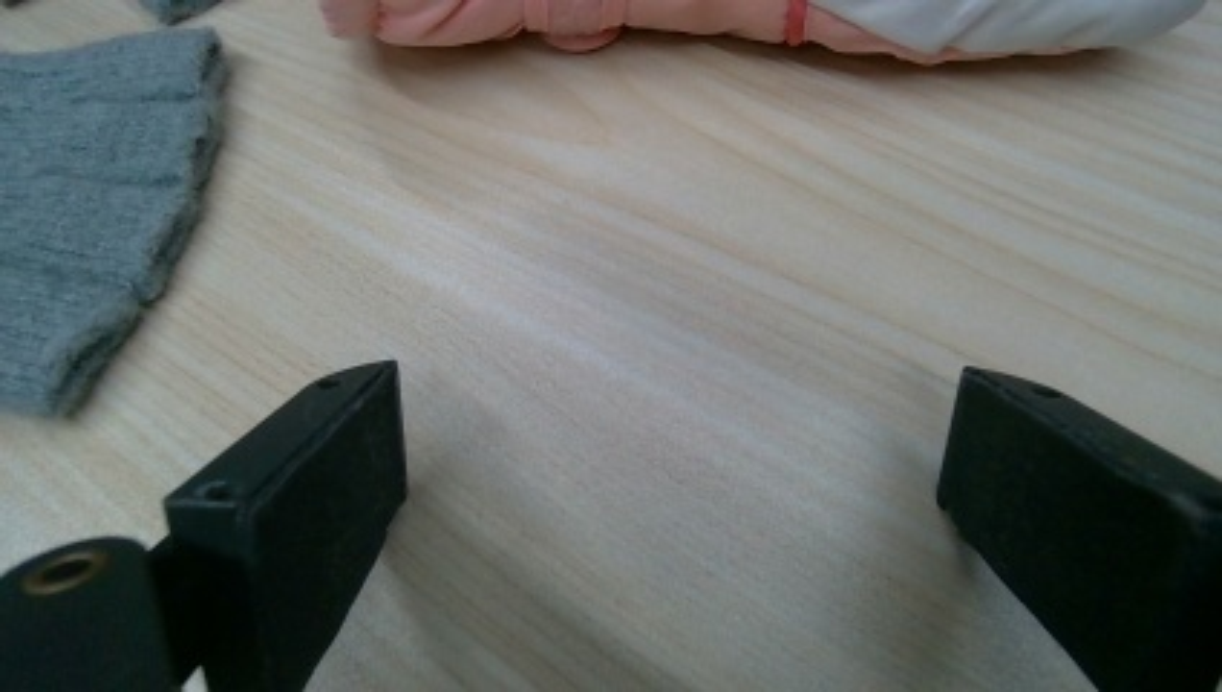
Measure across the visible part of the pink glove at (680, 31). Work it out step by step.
Real size ≈ 17.4 cm
Edge pixels: (329, 31), (1165, 31)
Apparent size = 1165 - 329 = 836 px
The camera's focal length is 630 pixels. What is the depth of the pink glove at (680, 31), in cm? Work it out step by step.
Depth = focal length · real size / apparent size = 630 · 17.4 / 836 = 13.1 cm
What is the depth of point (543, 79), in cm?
14.4
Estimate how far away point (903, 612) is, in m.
0.091
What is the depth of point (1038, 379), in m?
0.109
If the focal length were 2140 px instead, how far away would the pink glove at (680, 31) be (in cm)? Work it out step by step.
Depth = focal length · real size / apparent size = 2140 · 17.4 / 836 = 44.5 cm
